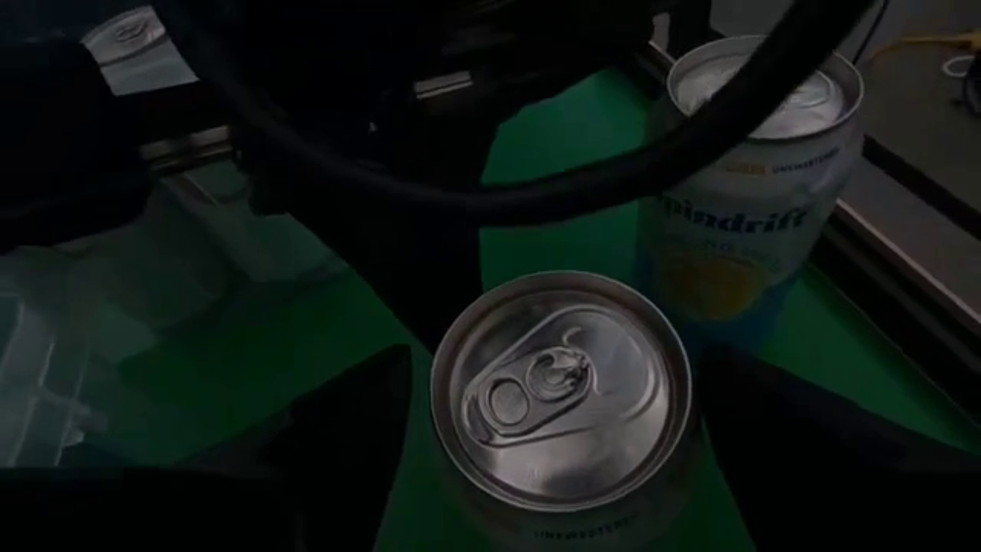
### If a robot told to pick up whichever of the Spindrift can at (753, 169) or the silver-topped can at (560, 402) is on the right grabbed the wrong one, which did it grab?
the silver-topped can

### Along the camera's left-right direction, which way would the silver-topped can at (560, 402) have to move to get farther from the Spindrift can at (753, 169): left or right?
left

